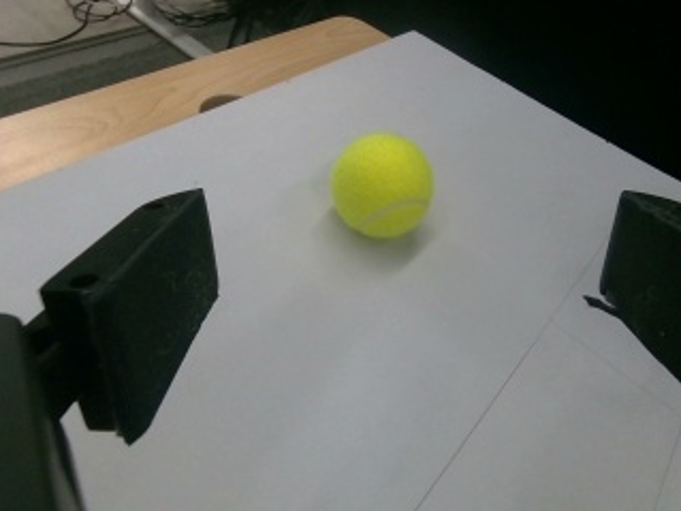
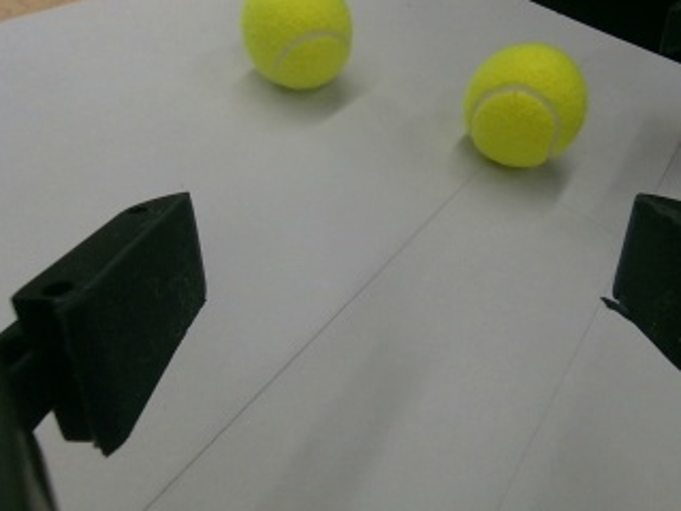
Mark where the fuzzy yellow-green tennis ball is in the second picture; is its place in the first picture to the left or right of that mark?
Left
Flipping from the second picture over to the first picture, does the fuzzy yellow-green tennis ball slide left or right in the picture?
Left
